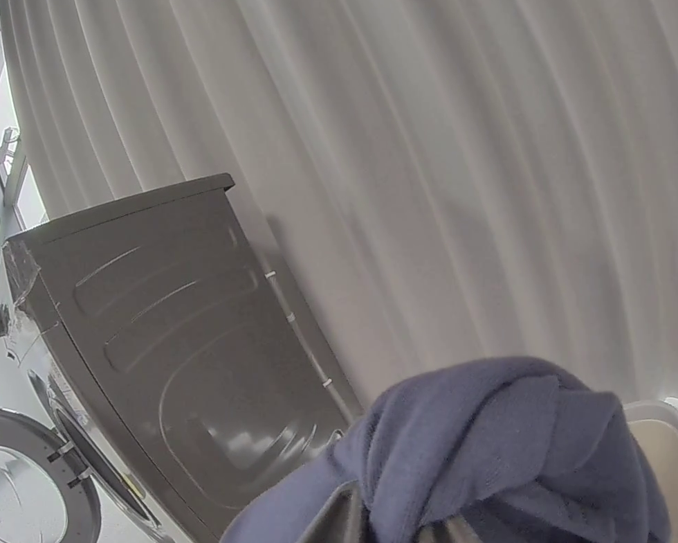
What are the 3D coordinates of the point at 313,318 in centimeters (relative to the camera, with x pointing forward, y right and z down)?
(83.1, -5.9, 10.7)

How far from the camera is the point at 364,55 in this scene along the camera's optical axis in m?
0.67

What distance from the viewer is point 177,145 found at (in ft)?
2.84

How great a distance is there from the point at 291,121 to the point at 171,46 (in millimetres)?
412

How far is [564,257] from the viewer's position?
58.6 cm

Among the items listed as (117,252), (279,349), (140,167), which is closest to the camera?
(117,252)

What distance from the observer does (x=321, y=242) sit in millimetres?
830

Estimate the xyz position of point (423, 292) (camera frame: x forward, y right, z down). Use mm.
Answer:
(738, 176, 43)

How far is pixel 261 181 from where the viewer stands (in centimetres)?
79.8

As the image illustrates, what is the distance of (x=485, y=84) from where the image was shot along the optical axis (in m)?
0.54

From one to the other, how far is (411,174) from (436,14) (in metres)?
0.30

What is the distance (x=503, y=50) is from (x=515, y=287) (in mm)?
419

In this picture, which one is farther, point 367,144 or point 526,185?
point 367,144

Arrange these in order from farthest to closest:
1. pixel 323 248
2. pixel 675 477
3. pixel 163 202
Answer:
pixel 323 248 > pixel 163 202 > pixel 675 477

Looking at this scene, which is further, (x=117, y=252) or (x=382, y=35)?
(x=382, y=35)

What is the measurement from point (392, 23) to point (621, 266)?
0.57 metres

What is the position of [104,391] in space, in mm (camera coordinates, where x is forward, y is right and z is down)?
(403, -302, 147)

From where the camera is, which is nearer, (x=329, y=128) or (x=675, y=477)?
(x=675, y=477)

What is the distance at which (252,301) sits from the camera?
25.17 inches

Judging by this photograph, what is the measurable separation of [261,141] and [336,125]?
0.21m

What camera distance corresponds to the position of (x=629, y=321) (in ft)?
1.65

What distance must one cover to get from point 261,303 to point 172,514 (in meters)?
0.38

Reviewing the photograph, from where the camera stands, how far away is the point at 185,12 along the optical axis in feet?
2.40
